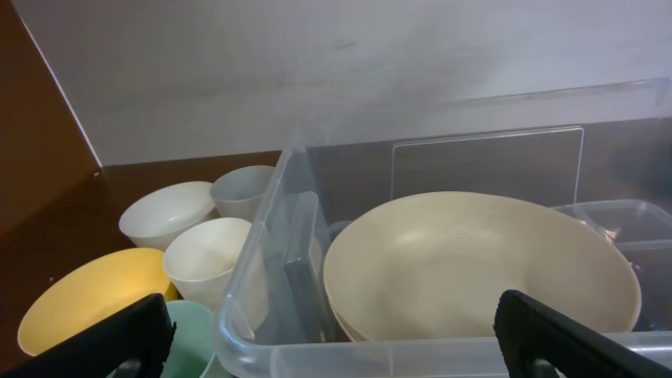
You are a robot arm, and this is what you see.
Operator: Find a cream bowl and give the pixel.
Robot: 474,261
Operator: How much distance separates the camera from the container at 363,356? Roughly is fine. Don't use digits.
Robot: Thirteen centimetres.
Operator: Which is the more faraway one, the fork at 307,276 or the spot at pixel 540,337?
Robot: Not found.
